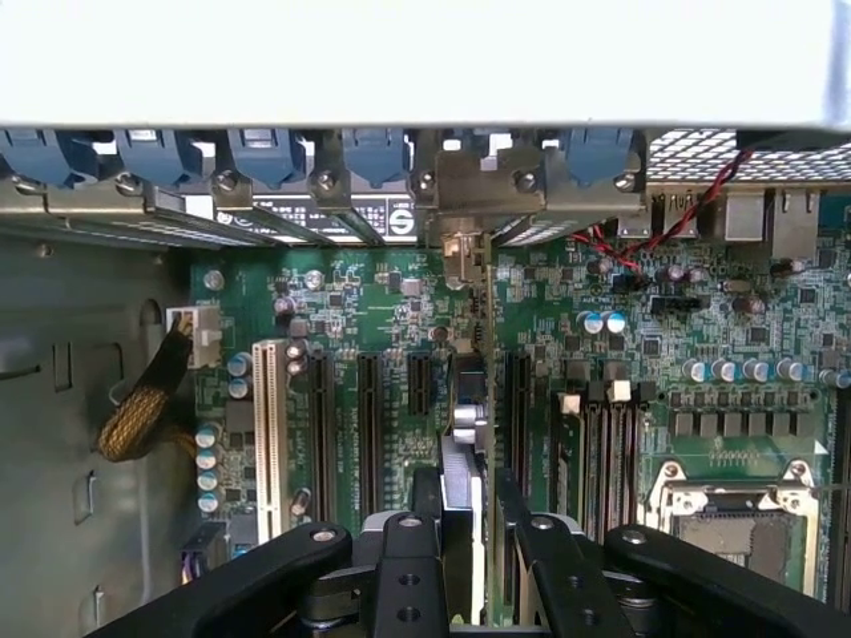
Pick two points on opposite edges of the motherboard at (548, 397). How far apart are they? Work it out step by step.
True size ≈ 27.3 cm
Opposite edges: (197, 397), (835, 397)
Apparent size = 835 - 197 = 638 px
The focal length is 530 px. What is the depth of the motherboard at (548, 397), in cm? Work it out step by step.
Distance from the camera = focal length · true size / apparent size = 530 · 27.3 / 638 = 22.7 cm
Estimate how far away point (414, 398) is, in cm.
21.5
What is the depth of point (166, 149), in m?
0.093
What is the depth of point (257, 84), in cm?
6.3
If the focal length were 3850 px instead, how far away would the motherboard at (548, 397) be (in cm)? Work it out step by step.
Distance from the camera = focal length · true size / apparent size = 3850 · 27.3 / 638 = 164.7 cm
